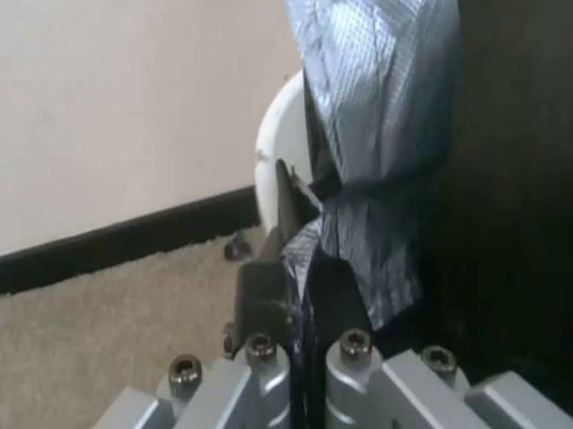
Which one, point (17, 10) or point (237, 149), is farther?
point (237, 149)

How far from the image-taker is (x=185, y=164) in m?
0.537

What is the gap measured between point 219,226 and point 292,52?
0.214m

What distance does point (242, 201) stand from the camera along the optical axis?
58.5 cm

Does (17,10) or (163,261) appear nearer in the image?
(17,10)

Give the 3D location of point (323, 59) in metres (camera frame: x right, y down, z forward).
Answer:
(0.012, -0.038, 0.134)

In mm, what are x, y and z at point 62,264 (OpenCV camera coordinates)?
(-321, 54, 547)

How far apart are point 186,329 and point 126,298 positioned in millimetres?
103

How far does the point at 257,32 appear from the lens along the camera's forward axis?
1.589 feet

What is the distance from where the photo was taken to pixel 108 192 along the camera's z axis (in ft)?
1.719

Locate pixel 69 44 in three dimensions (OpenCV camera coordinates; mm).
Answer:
(-240, -141, 424)

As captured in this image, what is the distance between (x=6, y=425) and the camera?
0.415m

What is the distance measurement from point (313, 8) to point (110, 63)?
38.7 cm

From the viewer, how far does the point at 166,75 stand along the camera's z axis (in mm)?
474

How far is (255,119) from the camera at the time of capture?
0.539 metres

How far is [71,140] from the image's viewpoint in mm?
476

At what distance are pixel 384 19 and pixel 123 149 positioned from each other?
439mm

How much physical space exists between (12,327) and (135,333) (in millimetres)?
175

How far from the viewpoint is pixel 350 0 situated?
5.31 inches

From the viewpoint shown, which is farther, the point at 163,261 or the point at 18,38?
the point at 163,261

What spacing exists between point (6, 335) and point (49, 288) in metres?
0.070
